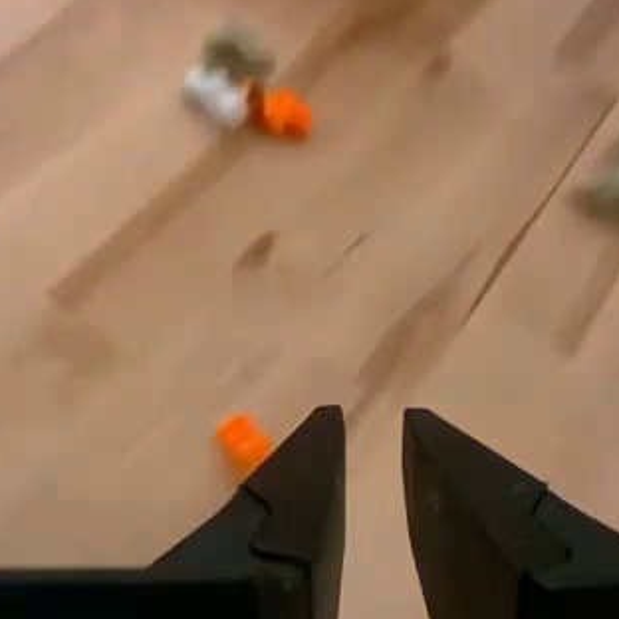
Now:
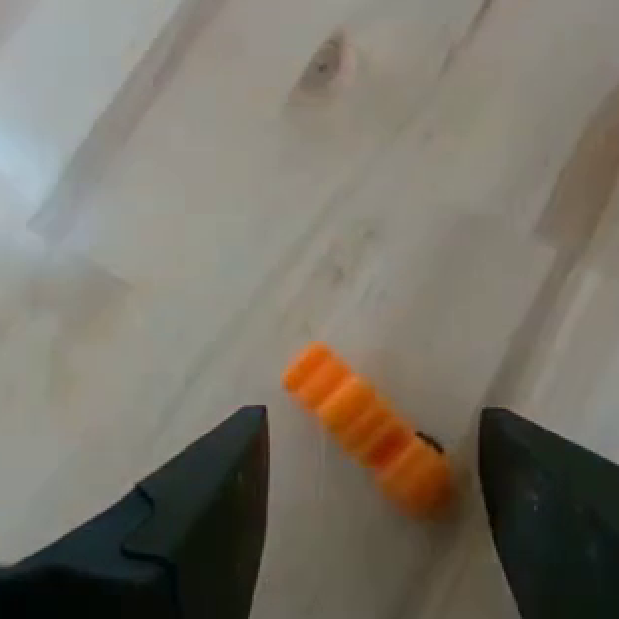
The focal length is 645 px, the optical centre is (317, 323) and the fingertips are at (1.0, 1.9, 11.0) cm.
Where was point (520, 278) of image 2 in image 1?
[346, 399]
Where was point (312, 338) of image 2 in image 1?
[231, 411]
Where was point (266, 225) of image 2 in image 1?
[211, 339]
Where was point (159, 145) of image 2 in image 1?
[148, 270]
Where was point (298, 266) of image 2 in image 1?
[227, 368]
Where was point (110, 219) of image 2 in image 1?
[111, 309]
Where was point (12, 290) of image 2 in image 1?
[31, 332]
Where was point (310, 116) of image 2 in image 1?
[246, 281]
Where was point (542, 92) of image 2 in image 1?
[374, 302]
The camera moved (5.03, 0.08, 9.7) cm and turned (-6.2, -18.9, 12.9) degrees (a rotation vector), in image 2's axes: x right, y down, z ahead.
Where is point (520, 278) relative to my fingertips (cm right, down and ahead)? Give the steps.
Same point in image 1: (346, 399)
Lens distortion: small
Corrected for the turn = (346, 399) rotated by (6.2, 18.9, -12.9) degrees = (578, 298)
Shift in x = 578 - 520 = 58 px
Pixels from centre = 578 - 317 = 261 px
Depth = (focal length · move right - pixels from centre · move ahead) / shift = (645 · 5.03 - 261 · 9.7) / 58 = (3244.35 - 2531.7) / 58 = 712.65 / 58 = 12.3 cm
Right of the camera = (x - centre x) · depth / focal length = (520 - 317) · 12.3 / 645 = 3.9 cm
Down from the camera = (y - centre y) · depth / focal length = (278 - 323) · 12.3 / 645 = -0.9 cm
From the fingertips = (right, down, depth) - fingertips = (3.9, -0.9, 12.3) - (1.0, 1.9, 11.0) = (2.9, -2.8, 1.3) cm
Between the fingers? no
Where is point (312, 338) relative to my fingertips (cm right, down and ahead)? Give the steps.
Same point in image 1: (231, 411)
Lens distortion: small
Corrected for the turn = (231, 411) rotated by (6.2, 18.9, -12.9) degrees = (458, 334)
Shift in x = 458 - 312 = 146 px
Pixels from centre = 458 - 317 = 141 px
Depth = (focal length · move right - pixels from centre · move ahead) / shift = (645 · 5.03 - 141 · 9.7) / 146 = (3244.35 - 1367.7) / 146 = 1876.65 / 146 = 12.9 cm
Right of the camera = (x - centre x) · depth / focal length = (312 - 317) · 12.9 / 645 = -0.1 cm
Down from the camera = (y - centre y) · depth / focal length = (338 - 323) · 12.9 / 645 = 0.3 cm
From the fingertips = (right, down, depth) - fingertips = (-0.1, 0.3, 12.9) - (1.0, 1.9, 11.0) = (-1.1, -1.6, 1.9) cm
Between the fingers? no
